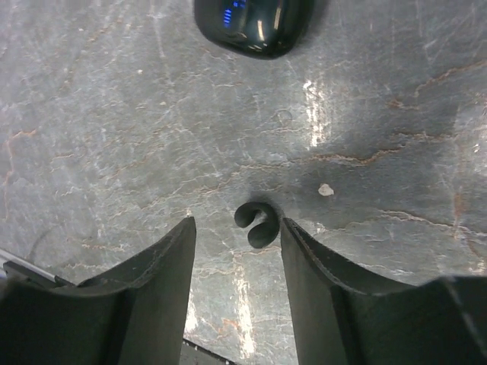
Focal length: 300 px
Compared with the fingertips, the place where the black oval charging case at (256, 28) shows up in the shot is higher.
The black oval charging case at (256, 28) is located 8.8cm from the end effector's fingertips.
